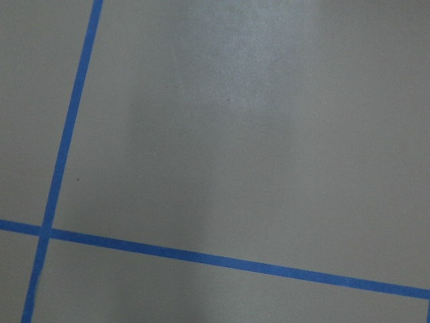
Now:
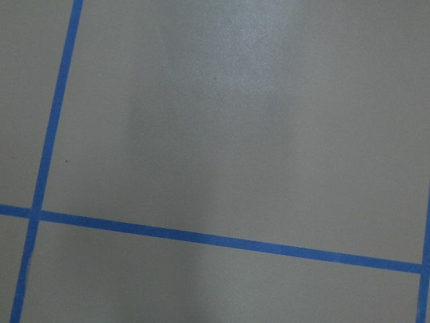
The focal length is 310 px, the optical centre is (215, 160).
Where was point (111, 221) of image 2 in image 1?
[121, 240]
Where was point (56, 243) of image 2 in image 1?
[66, 261]
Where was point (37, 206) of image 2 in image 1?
[47, 224]
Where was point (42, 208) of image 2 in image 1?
[52, 226]
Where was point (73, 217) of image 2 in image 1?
[83, 235]
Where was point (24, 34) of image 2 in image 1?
[39, 50]
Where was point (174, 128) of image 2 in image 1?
[186, 148]
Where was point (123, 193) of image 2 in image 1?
[134, 212]
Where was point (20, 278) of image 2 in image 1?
[29, 295]
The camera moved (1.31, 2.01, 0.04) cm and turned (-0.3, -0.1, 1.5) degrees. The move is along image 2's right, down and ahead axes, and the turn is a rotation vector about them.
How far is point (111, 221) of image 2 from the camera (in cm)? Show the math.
Same point in image 1: (121, 240)
Lens distortion: small
Without the rotation = (121, 240) rotated by (0.3, 0.1, -1.5) degrees = (124, 241)
Disparity in y = 241 - 221 = 20 px
Pixels from centre = 241 - 160 = 81 px
Depth = (focal length * move down - pixels from centre * move ahead) / disparity = (310 * 2.01 - 81 * 0.04) / 20 = (623.1 - 3.24) / 20 = 619.86 / 20 = 31.0 cm
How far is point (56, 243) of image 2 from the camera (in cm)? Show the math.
Same point in image 1: (66, 261)
Lens distortion: small
Without the rotation = (66, 261) rotated by (0.3, 0.1, -1.5) degrees = (70, 263)
Disparity in y = 263 - 243 = 20 px
Pixels from centre = 263 - 160 = 103 px
Depth = (focal length * move down - pixels from centre * move ahead) / disparity = (310 * 2.01 - 103 * 0.04) / 20 = (623.1 - 4.12) / 20 = 618.98 / 20 = 30.9 cm
